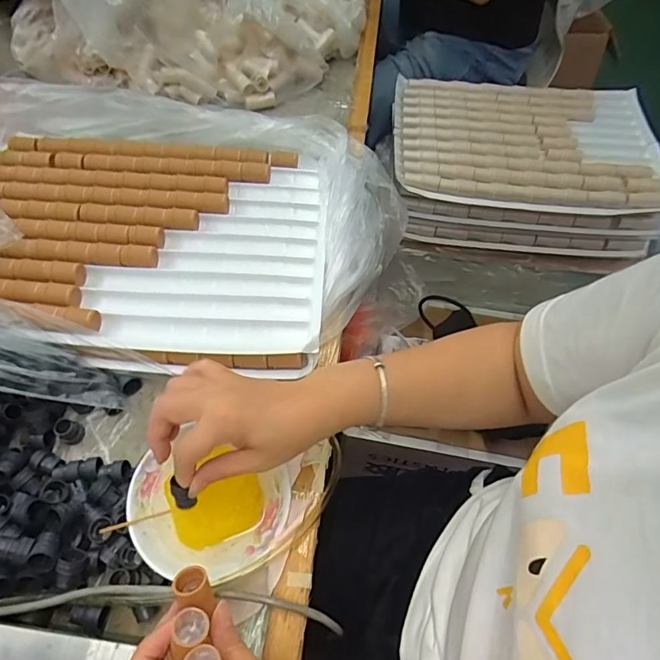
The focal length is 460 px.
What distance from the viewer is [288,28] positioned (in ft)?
2.276

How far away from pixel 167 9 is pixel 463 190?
0.525 meters

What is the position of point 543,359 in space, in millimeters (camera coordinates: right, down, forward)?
(153, 21, 335)

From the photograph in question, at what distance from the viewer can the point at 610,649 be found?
0.194 metres

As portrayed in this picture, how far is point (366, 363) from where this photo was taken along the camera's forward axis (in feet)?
1.221

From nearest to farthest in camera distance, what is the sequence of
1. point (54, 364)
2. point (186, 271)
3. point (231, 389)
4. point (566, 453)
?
point (566, 453)
point (231, 389)
point (54, 364)
point (186, 271)

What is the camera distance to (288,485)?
390 millimetres

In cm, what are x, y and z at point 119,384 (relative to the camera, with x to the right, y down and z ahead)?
(-20.9, 5.4, 44.5)

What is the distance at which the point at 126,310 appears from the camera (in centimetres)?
47.2

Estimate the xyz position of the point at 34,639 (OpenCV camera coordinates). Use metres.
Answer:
(-0.204, 0.213, 0.304)

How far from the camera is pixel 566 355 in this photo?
1.023ft

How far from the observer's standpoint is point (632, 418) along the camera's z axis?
0.222 metres

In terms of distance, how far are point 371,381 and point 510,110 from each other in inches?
28.25

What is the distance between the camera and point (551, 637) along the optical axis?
0.217 metres

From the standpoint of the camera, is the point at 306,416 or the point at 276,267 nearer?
the point at 306,416

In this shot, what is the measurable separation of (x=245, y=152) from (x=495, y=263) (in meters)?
0.494

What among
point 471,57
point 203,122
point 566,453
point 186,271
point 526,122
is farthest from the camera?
point 471,57

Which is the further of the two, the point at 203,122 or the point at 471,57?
the point at 471,57

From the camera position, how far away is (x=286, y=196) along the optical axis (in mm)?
574

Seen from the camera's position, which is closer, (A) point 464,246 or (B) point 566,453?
(B) point 566,453

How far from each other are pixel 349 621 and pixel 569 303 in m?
0.343

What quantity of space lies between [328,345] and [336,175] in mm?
220

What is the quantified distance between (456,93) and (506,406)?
70.4 cm
